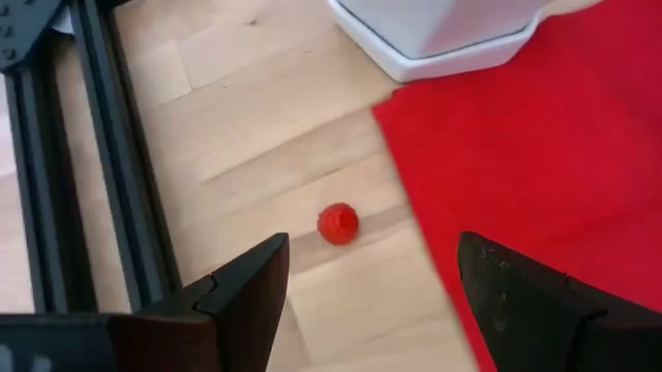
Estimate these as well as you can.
**Looking at the image, how far left or right of the fingertips is the small red ball?**
Left 0.8 cm.

**Along the direction of approach, how far does the small red ball lie ahead of the tips?**
Approx. 5.8 cm.

